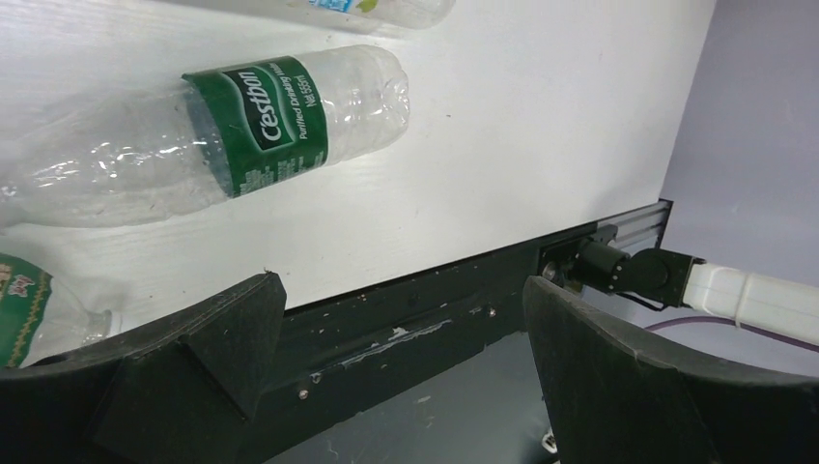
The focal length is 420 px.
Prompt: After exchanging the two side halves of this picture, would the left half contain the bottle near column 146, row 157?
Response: no

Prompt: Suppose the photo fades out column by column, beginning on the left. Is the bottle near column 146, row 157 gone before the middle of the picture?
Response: yes

